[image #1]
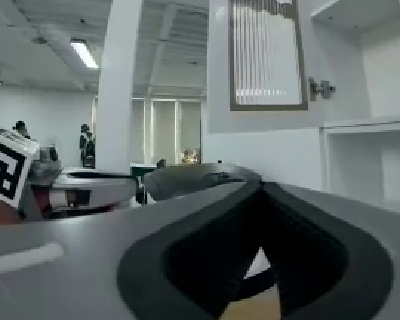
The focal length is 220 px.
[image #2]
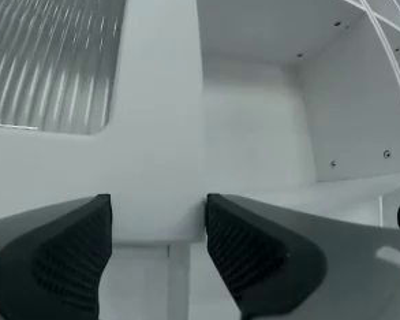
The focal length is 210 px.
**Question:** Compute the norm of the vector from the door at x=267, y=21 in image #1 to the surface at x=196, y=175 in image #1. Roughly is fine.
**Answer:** 700 millimeters

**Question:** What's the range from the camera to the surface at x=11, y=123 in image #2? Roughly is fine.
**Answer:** 92 millimeters

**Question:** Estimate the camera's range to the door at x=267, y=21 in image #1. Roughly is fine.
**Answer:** 453 millimeters

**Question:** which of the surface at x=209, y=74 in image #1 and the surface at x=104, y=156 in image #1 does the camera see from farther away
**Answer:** The surface at x=104, y=156 in image #1

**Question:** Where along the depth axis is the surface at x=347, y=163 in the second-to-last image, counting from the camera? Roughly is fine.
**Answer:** 534 millimeters

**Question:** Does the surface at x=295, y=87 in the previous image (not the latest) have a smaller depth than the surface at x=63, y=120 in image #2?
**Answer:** No

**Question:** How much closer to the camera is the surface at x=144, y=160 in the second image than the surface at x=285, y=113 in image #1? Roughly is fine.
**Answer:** 379 millimeters

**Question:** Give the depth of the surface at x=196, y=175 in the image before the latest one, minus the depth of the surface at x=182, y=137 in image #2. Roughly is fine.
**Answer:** 892 millimeters

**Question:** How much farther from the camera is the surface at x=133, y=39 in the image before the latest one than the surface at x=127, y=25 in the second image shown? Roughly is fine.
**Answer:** 1289 millimeters

